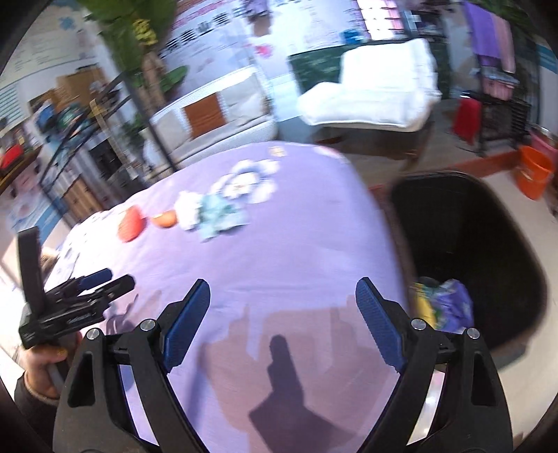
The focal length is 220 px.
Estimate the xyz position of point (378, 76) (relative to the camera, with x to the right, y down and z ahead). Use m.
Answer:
(0.725, -1.130, 1.220)

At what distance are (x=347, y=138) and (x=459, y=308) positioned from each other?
138.0 centimetres

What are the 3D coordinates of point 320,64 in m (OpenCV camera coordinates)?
(0.356, -1.544, 1.622)

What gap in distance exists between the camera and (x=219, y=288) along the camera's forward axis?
218 mm

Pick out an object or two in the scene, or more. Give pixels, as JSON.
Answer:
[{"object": "black bin", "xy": [516, 279]}, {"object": "orange bucket", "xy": [534, 171]}]

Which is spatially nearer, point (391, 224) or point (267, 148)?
point (391, 224)

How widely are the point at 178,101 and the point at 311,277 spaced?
2.059 metres

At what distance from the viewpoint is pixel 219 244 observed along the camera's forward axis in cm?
28.1

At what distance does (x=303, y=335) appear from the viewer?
0.150 m

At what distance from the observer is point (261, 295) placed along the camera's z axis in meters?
0.192

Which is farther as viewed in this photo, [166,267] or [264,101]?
[264,101]

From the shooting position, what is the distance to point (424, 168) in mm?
970

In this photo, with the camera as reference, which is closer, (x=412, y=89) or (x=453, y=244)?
(x=453, y=244)

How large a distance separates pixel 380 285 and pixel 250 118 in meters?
1.409

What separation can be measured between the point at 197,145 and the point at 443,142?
1772 mm

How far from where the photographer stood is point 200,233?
0.317 m

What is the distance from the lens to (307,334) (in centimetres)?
14.9

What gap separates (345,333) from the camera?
5.51 inches
